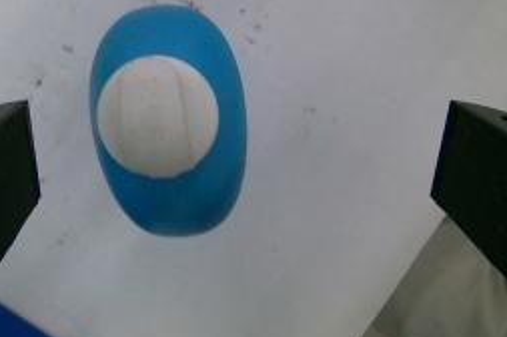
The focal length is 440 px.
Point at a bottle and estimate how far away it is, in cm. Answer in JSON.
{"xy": [169, 133], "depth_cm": 10.8}
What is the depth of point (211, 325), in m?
0.314
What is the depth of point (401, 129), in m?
0.302
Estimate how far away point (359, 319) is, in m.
0.311
